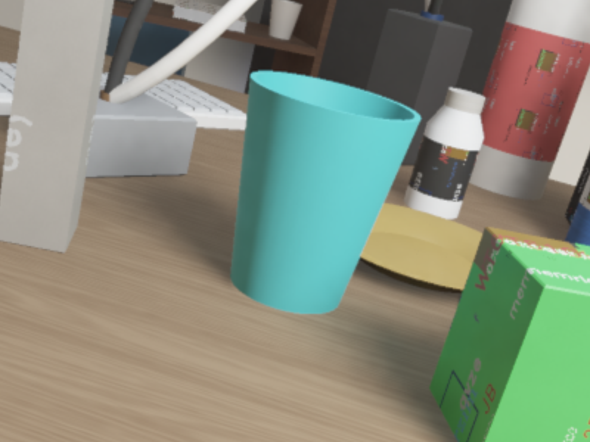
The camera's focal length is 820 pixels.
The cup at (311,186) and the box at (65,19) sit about 14.0 cm from each other.
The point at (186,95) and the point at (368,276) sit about 37.3 cm from each other.
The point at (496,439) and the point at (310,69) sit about 157.9 cm from each other.
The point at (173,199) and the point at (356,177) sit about 19.0 cm from each other.
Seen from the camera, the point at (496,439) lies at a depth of 31.9 cm.
